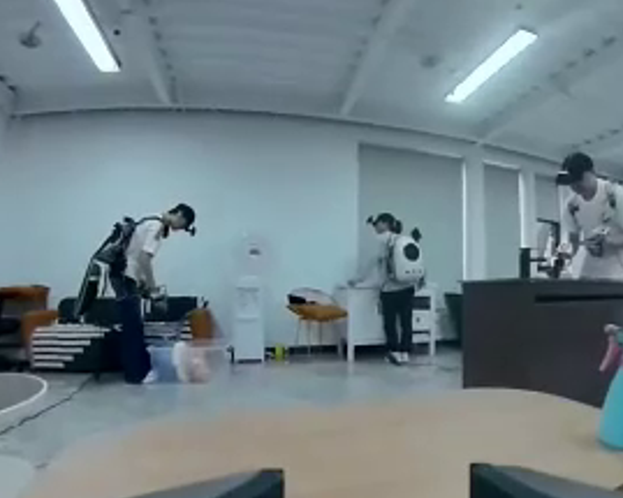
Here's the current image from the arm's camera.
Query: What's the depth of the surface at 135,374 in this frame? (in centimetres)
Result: 242.7 centimetres
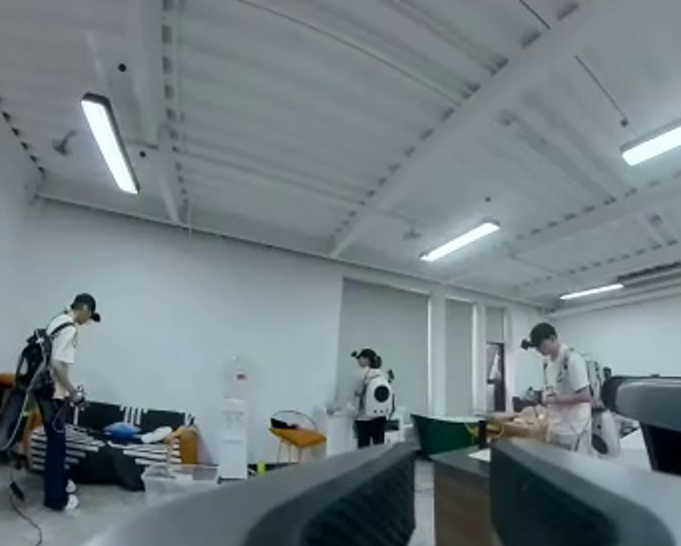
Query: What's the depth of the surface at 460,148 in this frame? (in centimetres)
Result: 201.1 centimetres
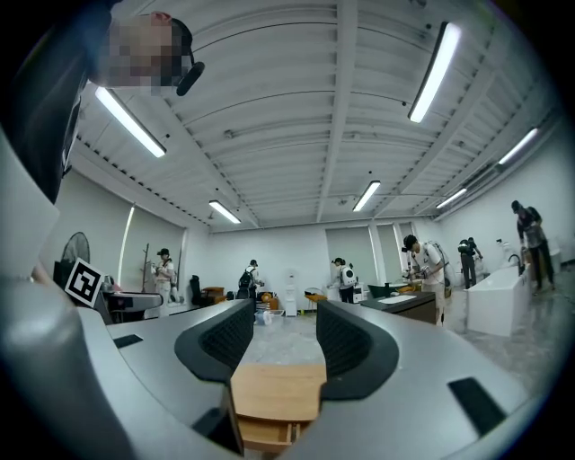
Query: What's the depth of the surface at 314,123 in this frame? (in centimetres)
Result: 136.4 centimetres
